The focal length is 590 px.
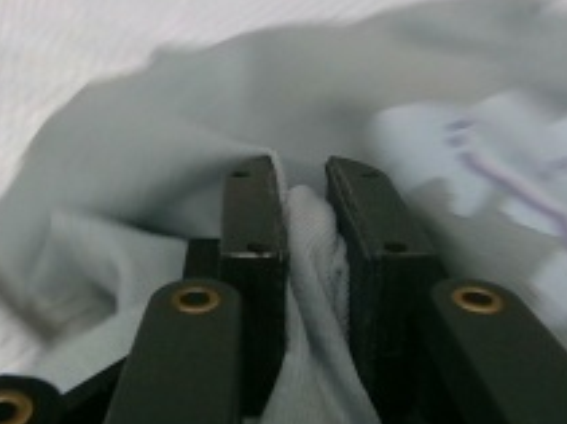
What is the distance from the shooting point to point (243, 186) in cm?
10.8

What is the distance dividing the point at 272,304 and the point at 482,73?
0.175 metres

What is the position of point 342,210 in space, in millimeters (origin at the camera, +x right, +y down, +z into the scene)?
(10, 0, 101)

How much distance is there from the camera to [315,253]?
0.317 ft

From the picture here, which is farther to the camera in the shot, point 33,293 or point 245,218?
point 33,293

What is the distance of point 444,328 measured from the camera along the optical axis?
0.069 metres

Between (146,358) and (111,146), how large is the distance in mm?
107

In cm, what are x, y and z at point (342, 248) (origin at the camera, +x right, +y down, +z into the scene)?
(0.9, 0.6, 9.7)

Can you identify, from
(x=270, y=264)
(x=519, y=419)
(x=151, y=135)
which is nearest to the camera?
(x=519, y=419)

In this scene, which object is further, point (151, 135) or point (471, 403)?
point (151, 135)

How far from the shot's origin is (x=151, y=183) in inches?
5.64

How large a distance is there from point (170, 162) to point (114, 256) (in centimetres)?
3.1

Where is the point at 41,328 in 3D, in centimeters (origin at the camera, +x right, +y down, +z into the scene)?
(-7.0, 3.4, 16.8)

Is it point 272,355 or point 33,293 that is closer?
point 272,355

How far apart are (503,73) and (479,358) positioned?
18.9cm

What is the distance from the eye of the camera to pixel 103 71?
0.227 m

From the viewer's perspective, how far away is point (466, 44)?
235 mm

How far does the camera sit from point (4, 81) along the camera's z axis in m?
0.224

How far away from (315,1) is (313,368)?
0.204 m

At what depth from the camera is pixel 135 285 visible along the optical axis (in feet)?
0.374

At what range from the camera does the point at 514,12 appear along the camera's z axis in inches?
9.73

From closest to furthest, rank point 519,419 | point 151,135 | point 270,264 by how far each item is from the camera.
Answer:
point 519,419
point 270,264
point 151,135
